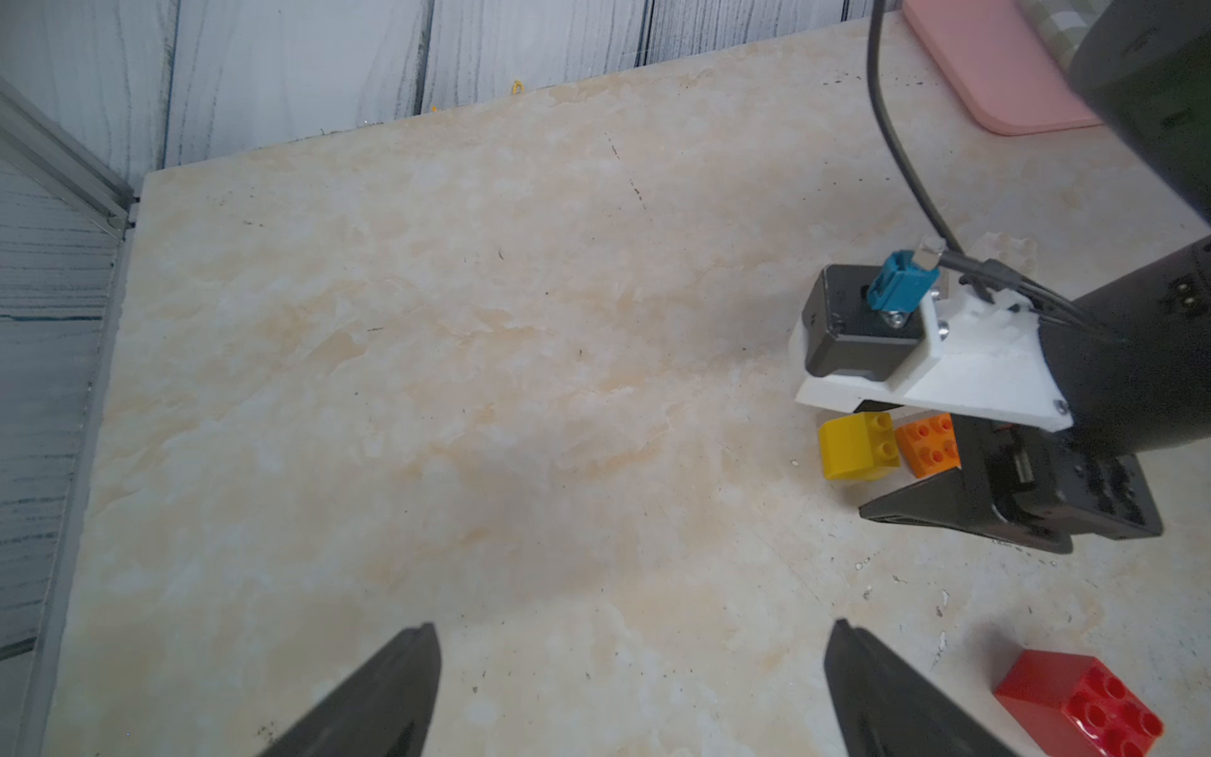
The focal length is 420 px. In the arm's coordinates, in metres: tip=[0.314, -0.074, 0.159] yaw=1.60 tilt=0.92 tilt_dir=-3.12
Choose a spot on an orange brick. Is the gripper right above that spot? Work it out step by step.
Orange brick: pixel (926, 448)
Going straight down, the gripper lands at: (616, 623)
Error right in the picture ≈ 0.186 m
Error up in the picture ≈ 0.086 m
Picture right, in the arm's axes = (cos(yaw), sin(yaw)) = (cos(1.60), sin(1.60)) = (-0.029, 1.000)
Picture up, in the arm's axes = (-sin(yaw), cos(yaw)) = (-1.000, -0.029)
Move = error right · picture right + error up · picture up = 0.186 · (-0.029, 1.000) + 0.086 · (-1.000, -0.029) = (-0.091, 0.184) m
Target = tip + move = (0.314, -0.074) + (-0.091, 0.184) = (0.223, 0.110) m
Length of the move = √((-0.091)² + 0.184²) = 0.205 m
Lined up (within 0.02 m)? 0.205 ≥ 0.02, so no
